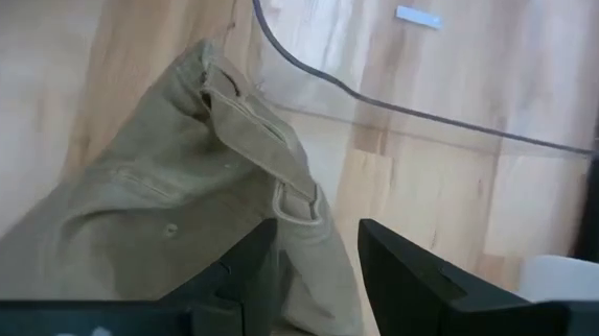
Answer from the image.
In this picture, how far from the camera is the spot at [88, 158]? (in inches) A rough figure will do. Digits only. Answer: 8
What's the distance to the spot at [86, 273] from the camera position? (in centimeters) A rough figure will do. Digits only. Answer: 16
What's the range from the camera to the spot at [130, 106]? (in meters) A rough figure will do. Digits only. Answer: 0.21
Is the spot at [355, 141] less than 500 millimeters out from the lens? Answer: Yes.
